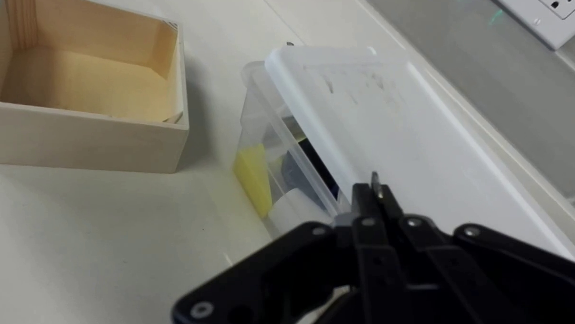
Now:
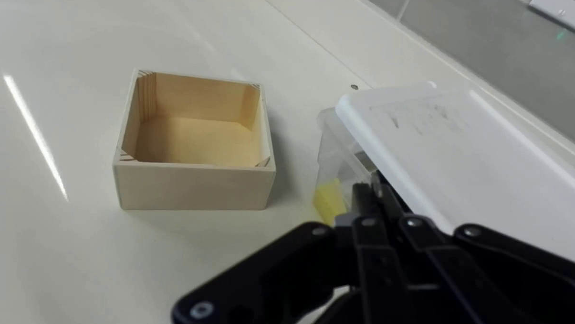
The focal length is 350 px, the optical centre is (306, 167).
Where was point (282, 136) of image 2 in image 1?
[200, 88]
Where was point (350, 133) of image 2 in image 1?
[279, 94]
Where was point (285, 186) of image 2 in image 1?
[203, 148]
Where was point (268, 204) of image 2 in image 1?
[180, 167]
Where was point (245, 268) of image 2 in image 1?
on the gripper
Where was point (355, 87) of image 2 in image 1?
[290, 44]
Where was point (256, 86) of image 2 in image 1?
[174, 25]
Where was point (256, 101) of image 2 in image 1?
[172, 44]
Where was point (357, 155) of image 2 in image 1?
[285, 120]
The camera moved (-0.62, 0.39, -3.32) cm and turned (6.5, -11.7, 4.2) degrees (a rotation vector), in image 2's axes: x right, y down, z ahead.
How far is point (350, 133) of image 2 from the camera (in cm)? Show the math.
In image 1: (279, 94)
Lens distortion: small
With the camera's turn undone = (279, 94) rotated by (-6.5, 11.7, -4.2) degrees = (347, 134)
Shift in x = 347 − 350 = -3 px, too small to triangulate
Depth by eye ≈ 29.6 cm
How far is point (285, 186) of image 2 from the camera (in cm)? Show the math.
In image 1: (203, 148)
Lens distortion: small
With the camera's turn undone = (203, 148) rotated by (-6.5, 11.7, -4.2) degrees = (278, 193)
Shift in x = 278 − 285 = -7 px, too small to triangulate
Depth by eye ≈ 38.2 cm
